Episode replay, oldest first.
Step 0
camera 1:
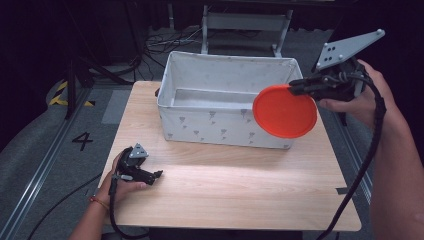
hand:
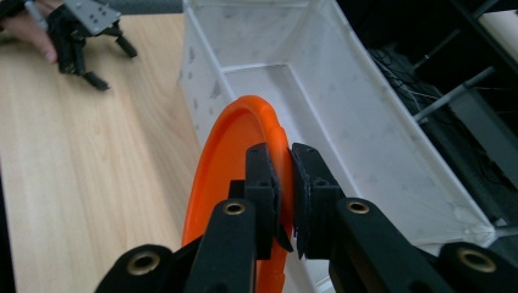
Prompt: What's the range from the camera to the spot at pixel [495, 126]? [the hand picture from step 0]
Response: The distance between the lens and the spot at pixel [495, 126] is 131.9cm.

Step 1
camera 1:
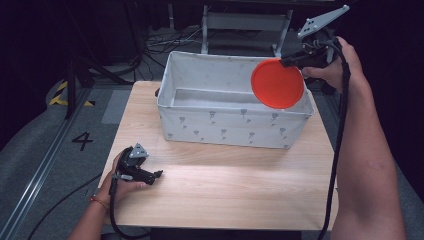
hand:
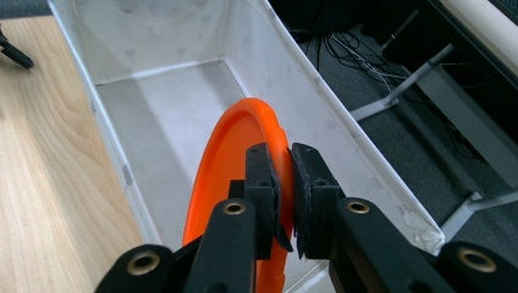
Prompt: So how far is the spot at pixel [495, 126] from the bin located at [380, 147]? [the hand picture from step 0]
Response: The spot at pixel [495, 126] and the bin located at [380, 147] are 129.2cm apart.

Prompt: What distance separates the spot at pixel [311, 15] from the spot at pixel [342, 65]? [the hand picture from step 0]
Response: The distance separating the spot at pixel [311, 15] and the spot at pixel [342, 65] is roughly 12.2cm.

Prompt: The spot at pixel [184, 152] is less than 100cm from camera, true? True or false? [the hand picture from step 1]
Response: True

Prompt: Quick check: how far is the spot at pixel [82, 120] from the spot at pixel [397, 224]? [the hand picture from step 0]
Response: The direct distance between the spot at pixel [82, 120] and the spot at pixel [397, 224] works out to 57.2cm.

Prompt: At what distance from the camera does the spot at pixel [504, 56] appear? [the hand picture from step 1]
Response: Measured from the camera, the spot at pixel [504, 56] is 75.5cm away.

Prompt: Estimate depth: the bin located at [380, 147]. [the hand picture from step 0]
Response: The z-distance from the camera to the bin located at [380, 147] is 47.0cm.

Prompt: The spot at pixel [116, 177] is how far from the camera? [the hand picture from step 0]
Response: The distance between the lens and the spot at pixel [116, 177] is 41.3cm.

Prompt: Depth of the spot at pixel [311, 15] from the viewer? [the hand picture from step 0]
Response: The camera sees the spot at pixel [311, 15] at a depth of 52.2cm.

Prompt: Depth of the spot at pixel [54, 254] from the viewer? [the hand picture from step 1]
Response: The scene depth at the spot at pixel [54, 254] is 33.8cm.

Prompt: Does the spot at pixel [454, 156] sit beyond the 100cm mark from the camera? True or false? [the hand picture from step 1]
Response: True

